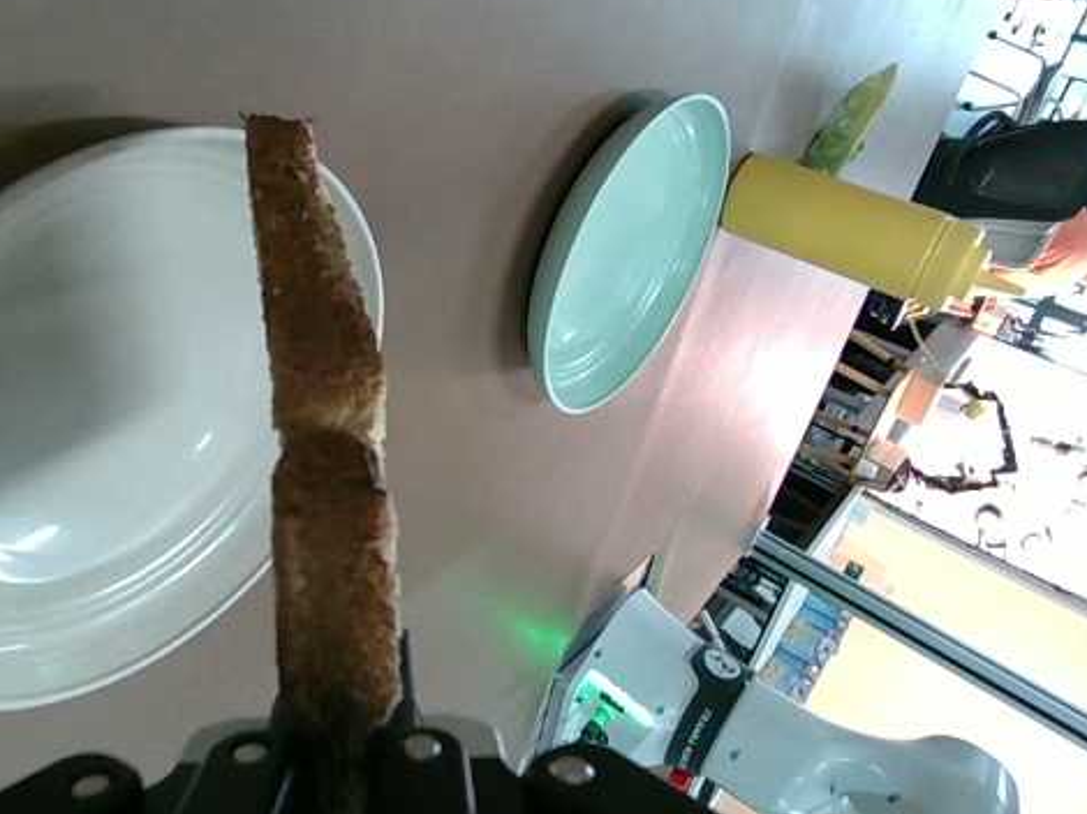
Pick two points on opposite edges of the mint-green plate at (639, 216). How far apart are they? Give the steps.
True size ~ 19.2 cm
Opposite edges: (550, 399), (702, 95)
Size in pixels = sqrt((702 - 550)**2 + (399 - 95)**2) = 340 px
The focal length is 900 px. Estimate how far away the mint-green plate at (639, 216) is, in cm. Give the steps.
Depth = focal length * true size / size in pixels = 900 * 19.2 / 340 = 50.8 cm
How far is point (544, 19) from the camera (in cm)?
39.3
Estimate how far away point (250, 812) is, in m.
0.102
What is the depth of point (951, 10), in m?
1.006
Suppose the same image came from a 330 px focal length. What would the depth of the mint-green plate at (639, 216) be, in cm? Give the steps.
Depth = focal length * true size / size in pixels = 330 * 19.2 / 340 = 18.6 cm
